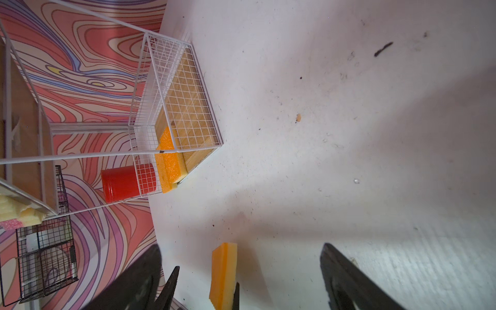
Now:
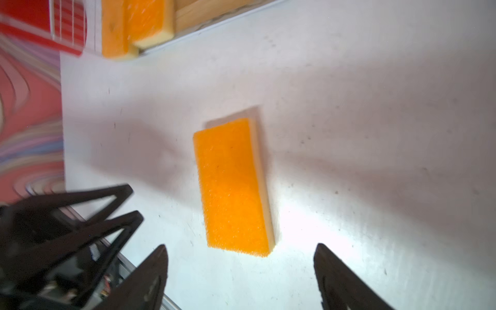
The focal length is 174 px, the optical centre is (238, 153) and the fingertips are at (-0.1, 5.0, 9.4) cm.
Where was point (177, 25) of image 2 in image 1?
[187, 168]
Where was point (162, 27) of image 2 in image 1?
[180, 174]
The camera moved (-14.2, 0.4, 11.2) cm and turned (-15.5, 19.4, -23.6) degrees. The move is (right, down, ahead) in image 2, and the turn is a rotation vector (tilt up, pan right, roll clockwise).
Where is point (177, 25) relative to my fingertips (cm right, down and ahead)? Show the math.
Same point in image 1: (187, 168)
Lens distortion: small
With the camera's turn undone = (187, 168) rotated by (15.5, -19.4, 23.6) degrees = (120, 79)
Disparity in x = 120 - 177 = -57 px
Pixels from centre = 120 - 238 = -118 px
Depth = (focal length * move right - pixels from centre * move ahead) / disparity = (174 * (-14.2) - (-118) * 11.2) / (-57) = (-2470.8 - (-1321.6)) / (-57) = -1149.2 / (-57) = 20.2 cm
Right of the camera: about -7.1 cm
Down from the camera: about -14.0 cm
From the fingertips = (right, down, depth) - fingertips = (-7.1, -14.0, 20.2) - (-0.1, 5.0, 9.4) = (-7.0, -19.0, 10.8) cm
Between the fingers? no
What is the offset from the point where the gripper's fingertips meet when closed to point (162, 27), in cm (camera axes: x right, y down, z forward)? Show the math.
Same point in image 1: (180, 174)
Lens distortion: small, but non-square pixels can throw off triangulation
Depth: about 19.5 cm
Right of the camera: about -8.5 cm
Down from the camera: about -13.3 cm
From the fingertips = (right, down, depth) - fingertips = (-8.5, -13.3, 19.5) - (-0.1, 5.0, 9.4) = (-8.4, -18.3, 10.1) cm
Between the fingers? no
